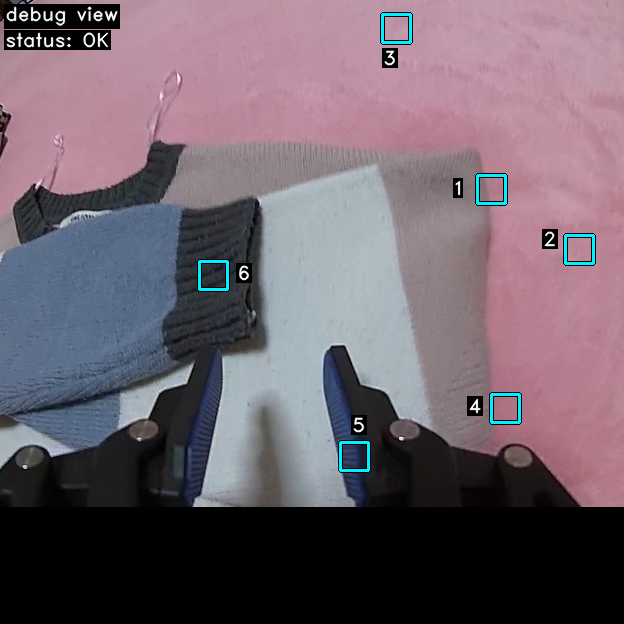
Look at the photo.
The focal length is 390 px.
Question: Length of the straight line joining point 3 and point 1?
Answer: 15.3 centimetres

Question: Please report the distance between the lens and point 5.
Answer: 7.7 centimetres

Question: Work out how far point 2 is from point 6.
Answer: 17.7 centimetres

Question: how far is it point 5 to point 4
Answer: 9.5 centimetres

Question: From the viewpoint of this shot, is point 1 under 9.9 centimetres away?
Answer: No

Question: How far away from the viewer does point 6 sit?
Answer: 18.0 centimetres

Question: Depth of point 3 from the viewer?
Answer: 24.7 centimetres

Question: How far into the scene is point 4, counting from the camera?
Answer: 13.7 centimetres

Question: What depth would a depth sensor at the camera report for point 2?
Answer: 15.1 centimetres

